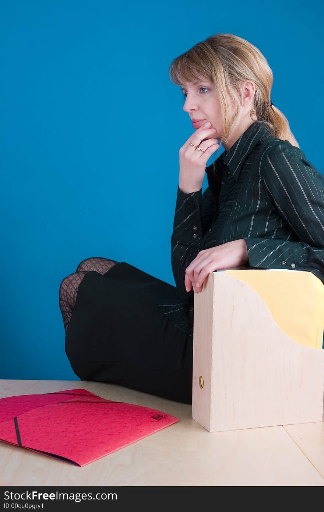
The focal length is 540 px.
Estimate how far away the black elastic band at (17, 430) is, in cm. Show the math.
Edge pixels: (14, 417), (20, 447)
Actual size ≈ 5.9 cm
Size in the image = sqrt((20 - 14)^2 + (447 - 417)^2) = 31 px
Depth = focal length * actual size / size in the image = 540 * 5.9 / 31 = 102.8 cm
